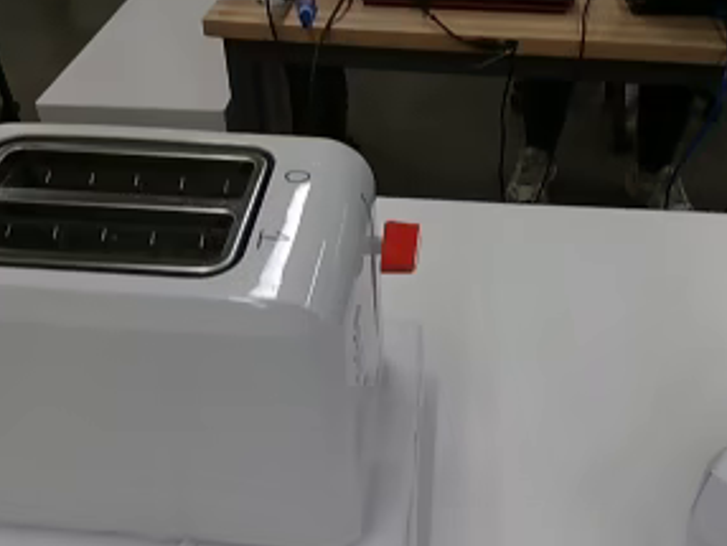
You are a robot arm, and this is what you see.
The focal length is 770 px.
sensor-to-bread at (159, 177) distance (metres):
not in frame
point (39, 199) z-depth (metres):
0.394
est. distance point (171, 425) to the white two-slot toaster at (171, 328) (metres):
0.066
